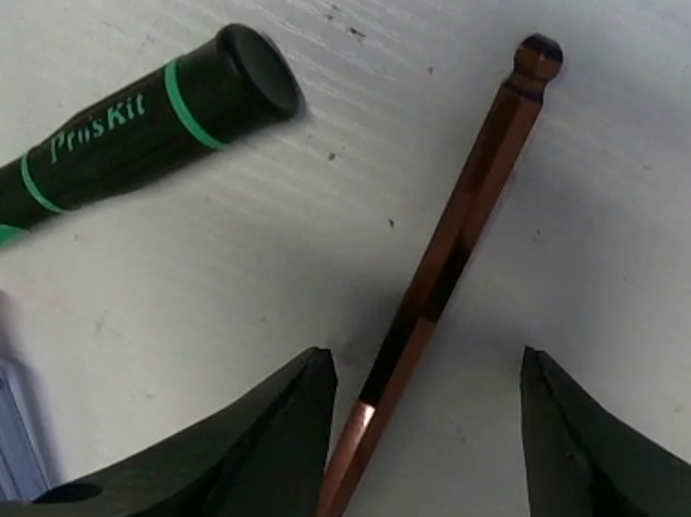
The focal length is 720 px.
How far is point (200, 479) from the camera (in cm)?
8.1
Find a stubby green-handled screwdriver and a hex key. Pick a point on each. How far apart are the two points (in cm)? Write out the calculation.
Stubby green-handled screwdriver: pixel (233, 86), depth ≈ 11.1 cm
Hex key: pixel (514, 112), depth ≈ 12.3 cm
Difference across the image ≈ 4.5 cm
Depth difference = 12.3 - 11.1 = 1.2 cm
Straight-line distance = √(difference across the image² + depth difference²) = √(4.5² + 1.2²) = 4.7 cm
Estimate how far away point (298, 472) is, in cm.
11.8
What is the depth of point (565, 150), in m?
0.13
